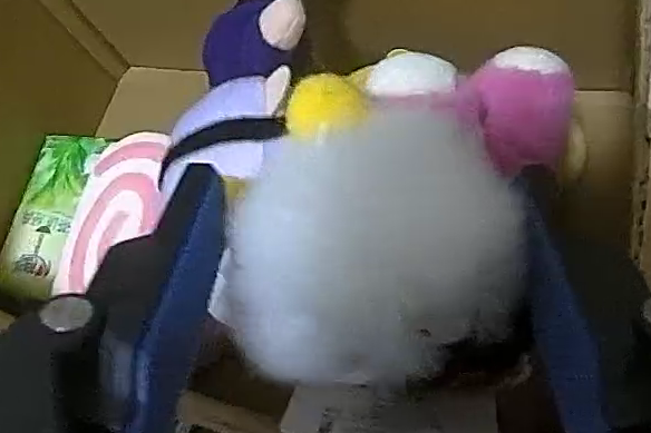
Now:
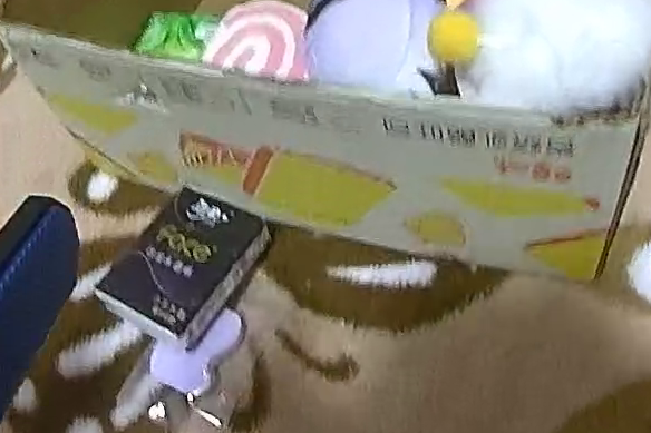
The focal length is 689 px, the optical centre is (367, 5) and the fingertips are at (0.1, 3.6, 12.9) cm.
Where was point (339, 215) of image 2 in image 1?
[258, 411]
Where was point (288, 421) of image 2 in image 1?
out of view
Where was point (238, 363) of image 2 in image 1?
out of view
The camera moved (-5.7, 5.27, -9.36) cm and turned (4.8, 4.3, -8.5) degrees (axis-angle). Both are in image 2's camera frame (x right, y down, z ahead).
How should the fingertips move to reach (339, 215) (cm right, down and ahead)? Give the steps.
Same point in image 1: (258, 411)
Lens distortion: too large to triangulate
Estimated depth ≈ 26.1 cm
Right of the camera ≈ -1.1 cm
Down from the camera ≈ 8.2 cm
From the fingertips = (right, down, depth) − fingertips = (-1.1, 8.2, 26.1) − (0.1, 3.6, 12.9) = (-1.2, 4.6, 13.2) cm
Would closing now pinch that exact spot? no
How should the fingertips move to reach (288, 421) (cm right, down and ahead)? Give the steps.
Same point in image 1: out of view, so can't triangulate
Estimated depth ≈ 22.9 cm
Right of the camera ≈ -3.0 cm
Down from the camera ≈ 16.0 cm
From the fingertips = (right, down, depth) − fingertips = (-3.0, 16.0, 22.9) − (0.1, 3.6, 12.9) = (-3.1, 12.4, 10.0) cm
Would closing now pinch that exact spot? no
